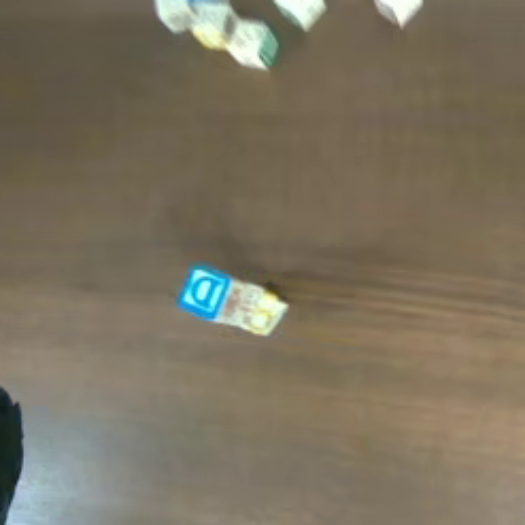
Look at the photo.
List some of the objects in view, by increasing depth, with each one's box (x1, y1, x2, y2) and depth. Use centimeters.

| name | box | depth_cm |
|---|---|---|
| white toy block | [227, 19, 278, 70] | 59.7 |
| white toy block | [191, 2, 238, 51] | 61.4 |

